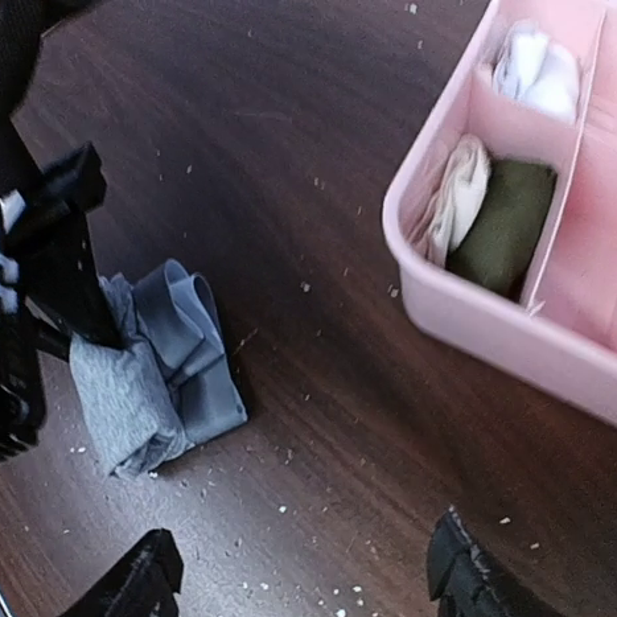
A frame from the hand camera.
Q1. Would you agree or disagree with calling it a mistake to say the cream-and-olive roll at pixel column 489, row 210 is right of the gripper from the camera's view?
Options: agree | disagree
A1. disagree

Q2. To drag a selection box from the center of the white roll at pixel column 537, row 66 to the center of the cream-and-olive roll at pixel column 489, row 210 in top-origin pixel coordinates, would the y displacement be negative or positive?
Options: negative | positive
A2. positive

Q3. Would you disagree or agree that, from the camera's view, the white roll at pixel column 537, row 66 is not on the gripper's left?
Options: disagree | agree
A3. agree

